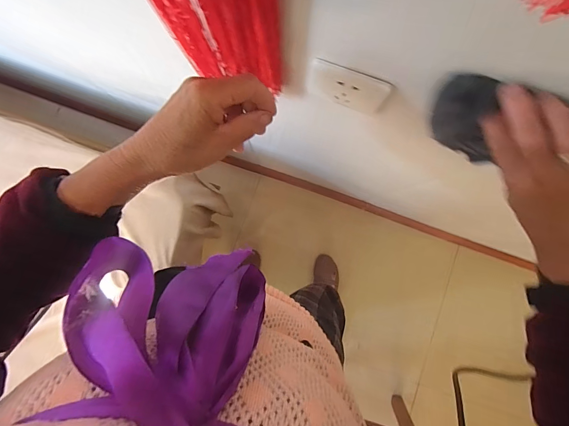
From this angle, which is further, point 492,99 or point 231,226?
point 231,226

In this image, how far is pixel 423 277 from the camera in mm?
1311

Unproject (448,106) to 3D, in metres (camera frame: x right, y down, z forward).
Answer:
(0.146, -0.095, 0.282)

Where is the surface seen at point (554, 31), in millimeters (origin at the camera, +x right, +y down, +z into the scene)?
(209, -141, 235)

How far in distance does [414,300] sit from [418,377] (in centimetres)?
27.0

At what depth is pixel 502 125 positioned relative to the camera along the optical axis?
260mm

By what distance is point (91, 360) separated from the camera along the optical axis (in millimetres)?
191

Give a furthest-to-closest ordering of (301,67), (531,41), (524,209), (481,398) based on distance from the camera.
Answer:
(481,398), (301,67), (524,209), (531,41)

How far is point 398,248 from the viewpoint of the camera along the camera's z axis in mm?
1367

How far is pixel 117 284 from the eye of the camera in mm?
450

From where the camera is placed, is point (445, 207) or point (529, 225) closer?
point (529, 225)

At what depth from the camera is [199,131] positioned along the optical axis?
260 millimetres

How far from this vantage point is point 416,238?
1.334 metres

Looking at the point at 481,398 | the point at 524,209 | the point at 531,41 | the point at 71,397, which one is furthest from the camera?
the point at 481,398

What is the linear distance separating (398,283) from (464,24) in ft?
3.992

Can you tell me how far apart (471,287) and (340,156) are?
0.693 m

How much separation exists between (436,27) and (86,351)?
35.5 cm

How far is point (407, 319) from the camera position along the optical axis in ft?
4.328

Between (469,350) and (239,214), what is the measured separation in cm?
92.2

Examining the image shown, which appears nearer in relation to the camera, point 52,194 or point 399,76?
point 52,194

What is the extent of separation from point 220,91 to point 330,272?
1.027m

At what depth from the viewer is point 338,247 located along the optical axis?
1.536m

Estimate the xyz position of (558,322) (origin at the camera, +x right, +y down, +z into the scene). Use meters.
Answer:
(0.252, 0.100, 0.302)
